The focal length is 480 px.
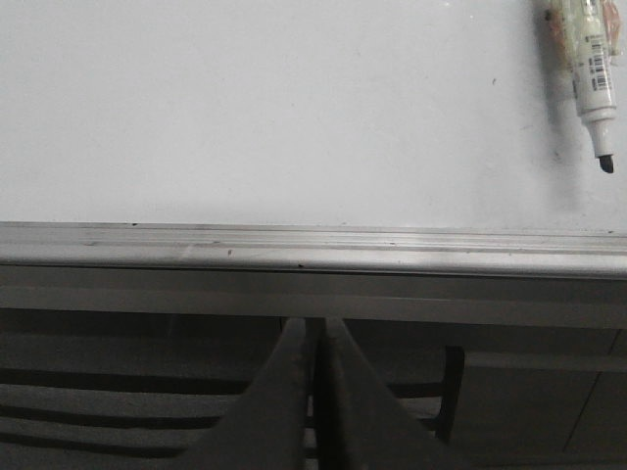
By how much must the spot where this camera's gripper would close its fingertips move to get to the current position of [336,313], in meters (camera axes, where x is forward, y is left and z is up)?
(0.116, -0.011, -0.014)

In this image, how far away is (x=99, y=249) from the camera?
236 millimetres

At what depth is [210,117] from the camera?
236mm

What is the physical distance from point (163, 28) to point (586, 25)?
192mm

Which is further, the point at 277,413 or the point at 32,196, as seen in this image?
the point at 32,196

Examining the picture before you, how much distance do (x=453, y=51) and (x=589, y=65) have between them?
57 millimetres

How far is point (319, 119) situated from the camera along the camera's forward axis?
0.231 meters

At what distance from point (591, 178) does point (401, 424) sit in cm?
19.3

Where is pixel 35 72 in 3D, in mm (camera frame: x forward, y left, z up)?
(243, 139, 71)

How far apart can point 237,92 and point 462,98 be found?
0.107 m

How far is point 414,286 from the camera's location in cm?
22.4

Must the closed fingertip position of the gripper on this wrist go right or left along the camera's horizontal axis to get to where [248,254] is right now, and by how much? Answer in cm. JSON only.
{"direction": "left", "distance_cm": 3.1}

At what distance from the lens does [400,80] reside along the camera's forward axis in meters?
0.228

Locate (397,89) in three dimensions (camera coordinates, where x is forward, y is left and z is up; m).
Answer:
(0.228, -0.039, 0.059)

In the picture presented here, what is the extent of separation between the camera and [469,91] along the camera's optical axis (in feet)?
0.738

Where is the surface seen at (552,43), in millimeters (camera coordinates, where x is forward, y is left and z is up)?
(223, -109, 79)

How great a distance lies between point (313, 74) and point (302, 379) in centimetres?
17.5

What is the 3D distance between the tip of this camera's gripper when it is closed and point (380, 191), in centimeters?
12.4

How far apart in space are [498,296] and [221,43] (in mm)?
177

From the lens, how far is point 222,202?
0.235 metres

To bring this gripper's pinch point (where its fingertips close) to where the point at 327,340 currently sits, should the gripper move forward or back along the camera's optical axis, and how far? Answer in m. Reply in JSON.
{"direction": "back", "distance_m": 0.017}

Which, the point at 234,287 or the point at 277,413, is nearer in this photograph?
the point at 277,413

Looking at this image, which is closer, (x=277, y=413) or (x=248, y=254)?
(x=277, y=413)

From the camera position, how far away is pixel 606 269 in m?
0.216

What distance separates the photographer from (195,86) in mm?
236
